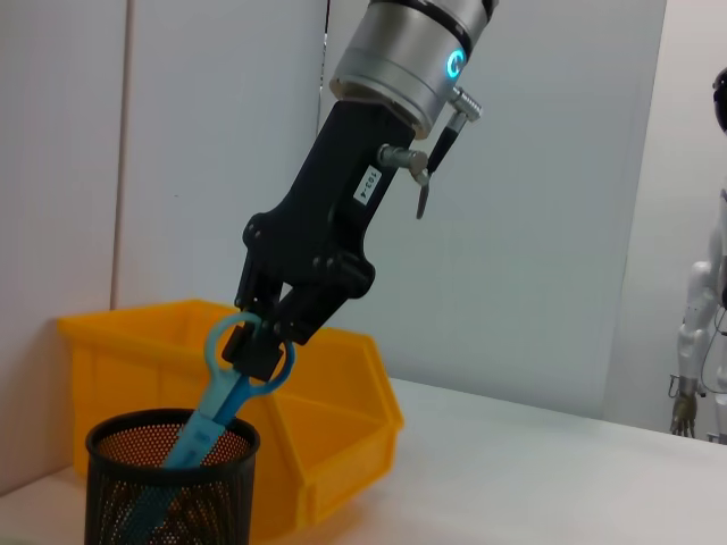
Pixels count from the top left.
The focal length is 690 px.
- How far is the spot at pixel (237, 210) away from the spot at pixel (391, 395)?
[A] 46.0 cm [B] 30.2 cm [C] 70.2 cm [D] 19.8 cm
- [B]
- Estimate how far from the lens the spot at pixel (651, 325) is.
[A] 122.8 cm [B] 231.8 cm [C] 826.1 cm [D] 437.6 cm
- [B]
- distance camera the spot at pixel (439, 400)
[A] 121.2 cm [B] 78.6 cm
- [B]
